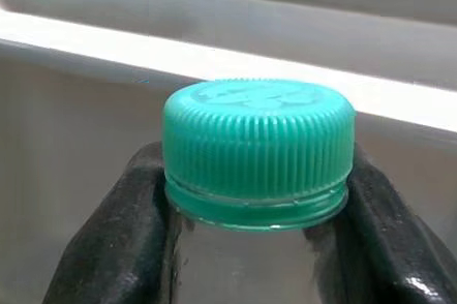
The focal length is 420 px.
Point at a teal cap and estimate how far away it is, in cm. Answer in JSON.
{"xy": [259, 147], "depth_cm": 6.0}
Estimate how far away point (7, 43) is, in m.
0.22
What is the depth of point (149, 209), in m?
0.07
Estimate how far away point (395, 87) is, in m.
0.17
